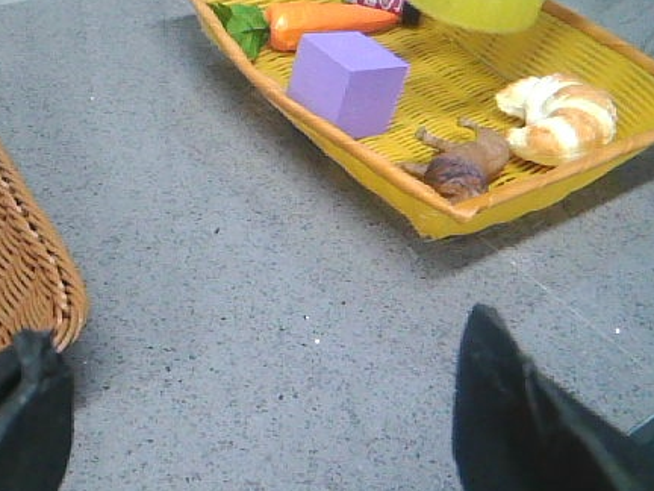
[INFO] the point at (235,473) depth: 354 millimetres
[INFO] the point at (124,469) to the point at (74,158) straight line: 259 millimetres
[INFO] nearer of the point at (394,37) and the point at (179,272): The point at (179,272)
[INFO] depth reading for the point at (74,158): 525 millimetres
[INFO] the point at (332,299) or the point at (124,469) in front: The point at (124,469)
